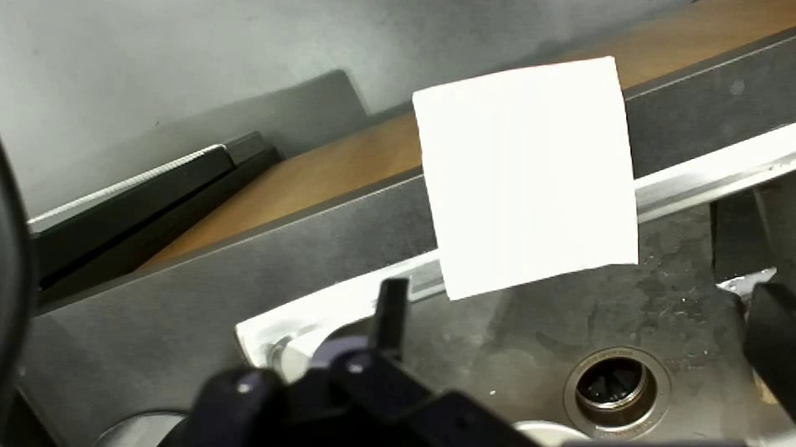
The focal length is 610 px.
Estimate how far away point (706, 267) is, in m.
0.599
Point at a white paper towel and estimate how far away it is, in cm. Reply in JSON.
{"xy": [522, 127], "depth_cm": 42.5}
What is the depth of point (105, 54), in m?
1.181
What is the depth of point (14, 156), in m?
1.239
